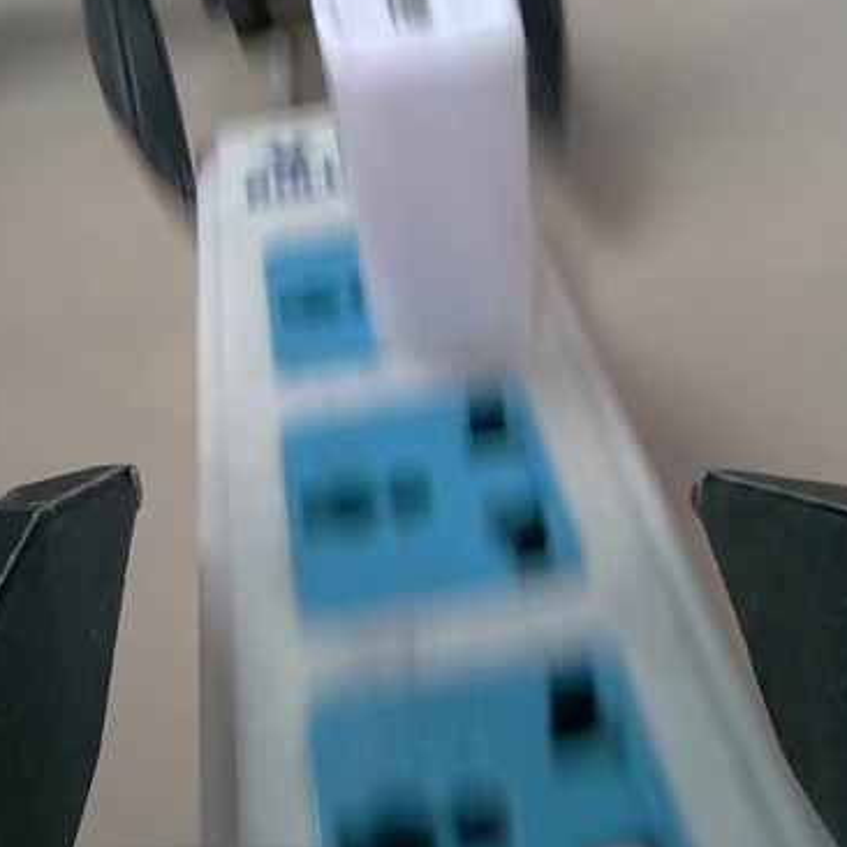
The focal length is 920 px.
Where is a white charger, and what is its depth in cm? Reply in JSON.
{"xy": [417, 19], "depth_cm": 10.6}
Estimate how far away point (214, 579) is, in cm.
10.9
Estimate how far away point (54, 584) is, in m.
0.076
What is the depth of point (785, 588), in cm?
8.8
